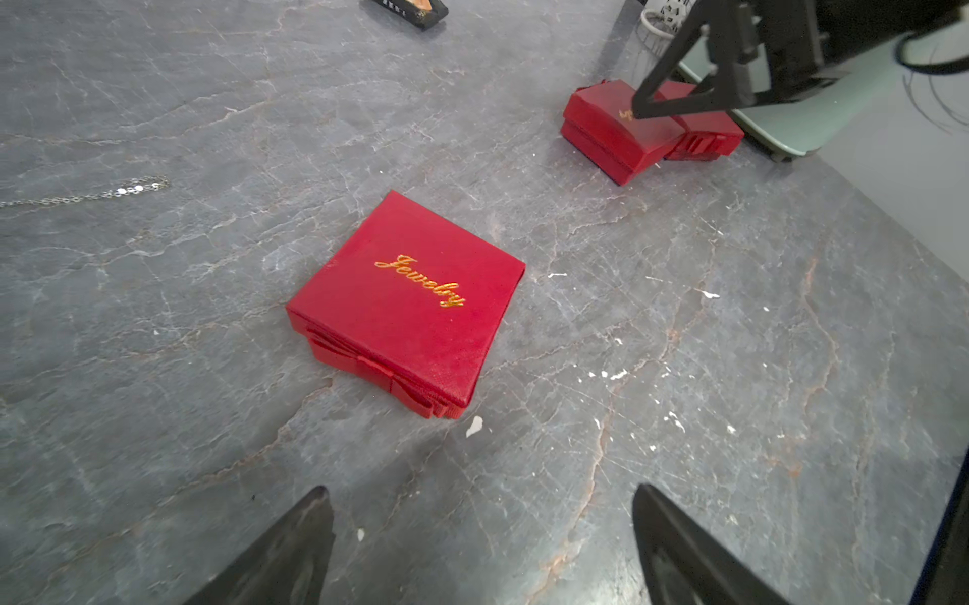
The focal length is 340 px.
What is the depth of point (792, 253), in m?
0.335
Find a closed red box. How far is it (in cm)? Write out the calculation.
Pixel: (407, 301)
Endpoints: (329, 260), (489, 348)
Size in the image = √((489 − 329)² + (348 − 260)²) = 183 px
Real size ≈ 8.2 cm
Depth = focal length × real size ÷ size in the image = 340 × 8.2 ÷ 183 = 15.2 cm
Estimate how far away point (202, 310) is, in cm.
16.4
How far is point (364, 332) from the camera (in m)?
0.143
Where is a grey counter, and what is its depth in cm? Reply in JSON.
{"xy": [682, 367], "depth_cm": 22.7}
